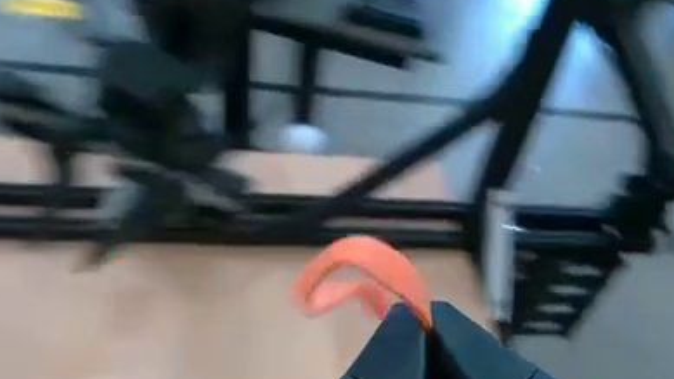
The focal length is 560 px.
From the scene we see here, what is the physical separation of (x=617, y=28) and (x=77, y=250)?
0.73m

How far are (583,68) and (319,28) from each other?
247.4 centimetres

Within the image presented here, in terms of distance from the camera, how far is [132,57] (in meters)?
0.35

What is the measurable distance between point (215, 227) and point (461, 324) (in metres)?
0.61

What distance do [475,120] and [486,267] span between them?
0.576 ft

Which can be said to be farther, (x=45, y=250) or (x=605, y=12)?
(x=605, y=12)

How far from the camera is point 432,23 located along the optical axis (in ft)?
3.40

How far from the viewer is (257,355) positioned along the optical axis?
571mm

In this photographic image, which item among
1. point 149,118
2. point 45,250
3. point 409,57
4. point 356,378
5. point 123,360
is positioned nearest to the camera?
point 356,378

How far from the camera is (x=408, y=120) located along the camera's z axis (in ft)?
7.90

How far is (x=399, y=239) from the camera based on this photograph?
715mm

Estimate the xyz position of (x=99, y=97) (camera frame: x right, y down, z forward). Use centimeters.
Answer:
(-14.8, -5.7, 36.3)

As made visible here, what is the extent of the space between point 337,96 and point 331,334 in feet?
6.41

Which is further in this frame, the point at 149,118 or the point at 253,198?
the point at 253,198

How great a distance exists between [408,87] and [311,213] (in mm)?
2026

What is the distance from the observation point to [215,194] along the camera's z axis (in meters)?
0.39

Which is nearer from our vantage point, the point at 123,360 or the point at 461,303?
the point at 123,360

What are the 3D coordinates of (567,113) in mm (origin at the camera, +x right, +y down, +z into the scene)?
(1106, -365, 2656)

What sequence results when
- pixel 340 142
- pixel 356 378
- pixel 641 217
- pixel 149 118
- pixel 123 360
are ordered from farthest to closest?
pixel 340 142 → pixel 641 217 → pixel 123 360 → pixel 149 118 → pixel 356 378

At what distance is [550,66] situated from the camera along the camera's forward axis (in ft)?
1.77

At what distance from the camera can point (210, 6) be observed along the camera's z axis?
36.0 centimetres

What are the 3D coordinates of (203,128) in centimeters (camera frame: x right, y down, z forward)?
(-9.4, -4.2, 40.6)

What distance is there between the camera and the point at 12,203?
2.200 ft
